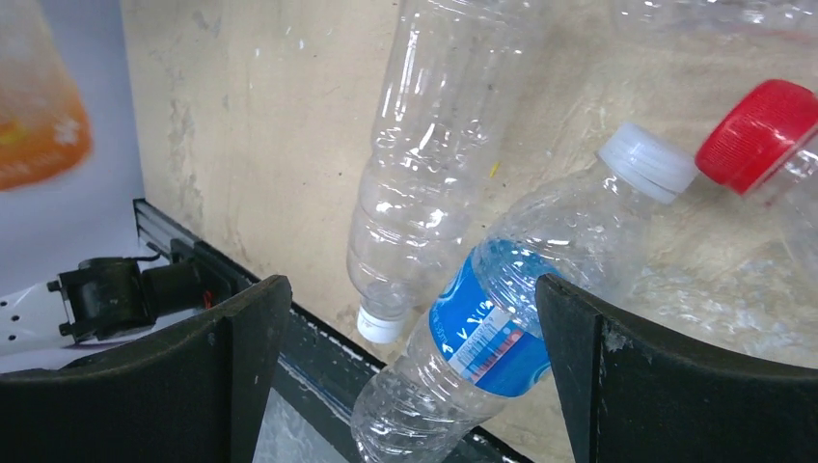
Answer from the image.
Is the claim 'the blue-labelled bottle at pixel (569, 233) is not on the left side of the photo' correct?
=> Yes
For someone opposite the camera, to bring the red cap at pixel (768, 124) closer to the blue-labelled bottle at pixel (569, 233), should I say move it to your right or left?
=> Right
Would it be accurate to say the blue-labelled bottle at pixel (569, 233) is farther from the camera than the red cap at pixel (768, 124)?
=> Yes
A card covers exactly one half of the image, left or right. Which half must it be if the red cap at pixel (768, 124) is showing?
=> Left
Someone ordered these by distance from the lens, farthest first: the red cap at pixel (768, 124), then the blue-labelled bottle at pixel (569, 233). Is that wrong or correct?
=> Wrong
